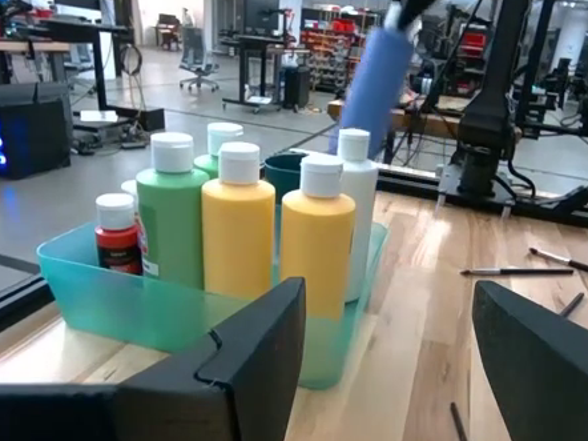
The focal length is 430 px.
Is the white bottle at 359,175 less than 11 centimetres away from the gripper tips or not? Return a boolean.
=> False
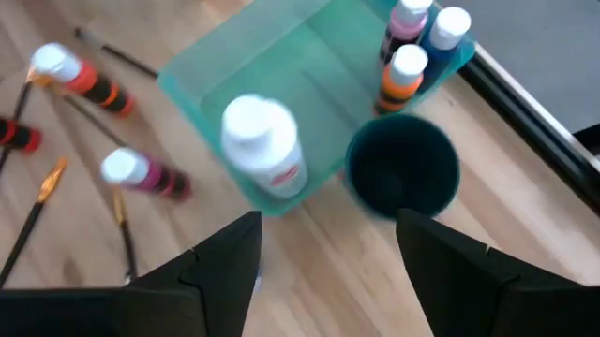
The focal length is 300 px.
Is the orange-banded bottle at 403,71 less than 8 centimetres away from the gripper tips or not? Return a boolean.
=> False
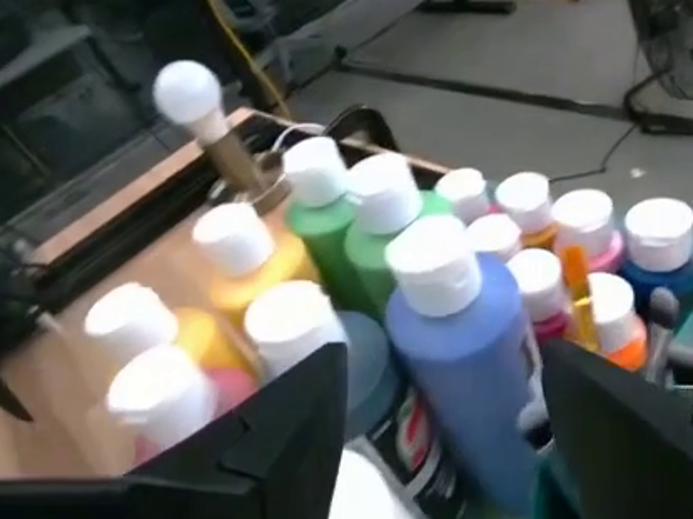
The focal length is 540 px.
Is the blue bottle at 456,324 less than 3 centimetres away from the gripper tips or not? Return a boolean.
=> False
